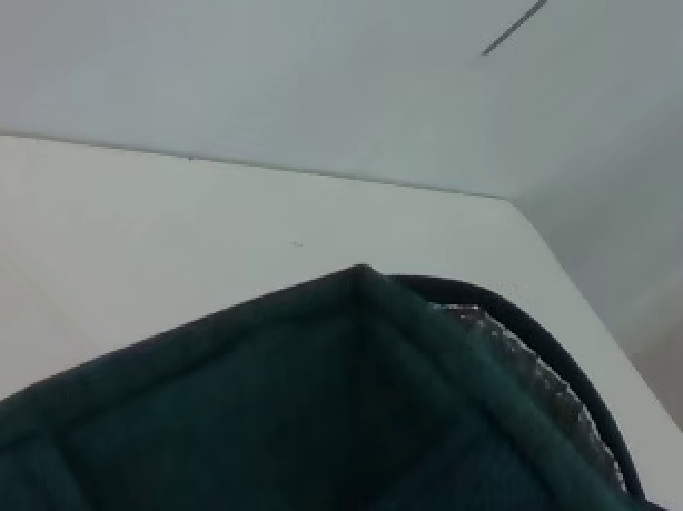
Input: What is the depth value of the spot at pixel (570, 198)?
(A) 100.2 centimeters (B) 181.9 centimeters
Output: A
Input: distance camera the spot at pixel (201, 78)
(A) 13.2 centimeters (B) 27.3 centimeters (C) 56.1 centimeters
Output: C
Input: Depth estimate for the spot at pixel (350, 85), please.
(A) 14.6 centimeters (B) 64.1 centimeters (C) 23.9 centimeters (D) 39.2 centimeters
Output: B
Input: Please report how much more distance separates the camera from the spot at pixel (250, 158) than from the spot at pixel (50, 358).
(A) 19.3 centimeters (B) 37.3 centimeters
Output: A
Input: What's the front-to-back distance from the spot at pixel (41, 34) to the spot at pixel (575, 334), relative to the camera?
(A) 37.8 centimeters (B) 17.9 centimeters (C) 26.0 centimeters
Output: A
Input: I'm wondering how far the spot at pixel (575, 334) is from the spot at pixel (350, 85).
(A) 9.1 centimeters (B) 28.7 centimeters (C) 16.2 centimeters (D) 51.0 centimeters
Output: B
